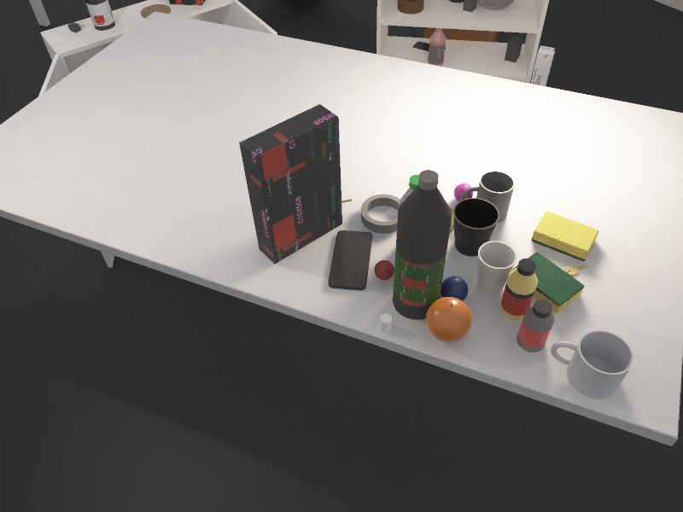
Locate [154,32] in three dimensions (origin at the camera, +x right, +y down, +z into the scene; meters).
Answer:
(-0.596, -0.714, 1.906)

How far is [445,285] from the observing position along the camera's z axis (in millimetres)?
1113

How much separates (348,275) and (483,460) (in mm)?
814

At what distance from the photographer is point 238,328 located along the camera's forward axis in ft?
6.544

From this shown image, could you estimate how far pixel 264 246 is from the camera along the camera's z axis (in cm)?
121.4

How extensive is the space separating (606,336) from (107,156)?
3.911ft

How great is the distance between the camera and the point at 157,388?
72.73 inches

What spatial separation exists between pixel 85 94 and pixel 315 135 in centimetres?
92.6

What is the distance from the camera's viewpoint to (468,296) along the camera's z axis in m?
1.150

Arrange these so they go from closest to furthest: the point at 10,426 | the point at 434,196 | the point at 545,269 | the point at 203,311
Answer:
1. the point at 434,196
2. the point at 545,269
3. the point at 10,426
4. the point at 203,311

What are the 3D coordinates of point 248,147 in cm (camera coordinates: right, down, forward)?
(-16.2, -18.9, 103.6)

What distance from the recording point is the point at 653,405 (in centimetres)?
98.5

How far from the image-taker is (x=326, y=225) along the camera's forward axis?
1259 millimetres

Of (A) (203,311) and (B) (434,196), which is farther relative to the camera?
(A) (203,311)

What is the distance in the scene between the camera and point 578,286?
1124 millimetres

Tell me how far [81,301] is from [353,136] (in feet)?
3.940

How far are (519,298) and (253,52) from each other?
3.840ft

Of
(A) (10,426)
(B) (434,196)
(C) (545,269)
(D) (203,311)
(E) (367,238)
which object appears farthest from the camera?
(D) (203,311)

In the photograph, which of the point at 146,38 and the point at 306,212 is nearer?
the point at 306,212

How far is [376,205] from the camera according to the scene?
1.326m

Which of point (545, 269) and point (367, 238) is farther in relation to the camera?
point (367, 238)

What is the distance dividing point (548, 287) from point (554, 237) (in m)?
0.133

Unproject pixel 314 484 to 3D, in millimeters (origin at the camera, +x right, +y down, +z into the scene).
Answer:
(-74, 626, 1633)
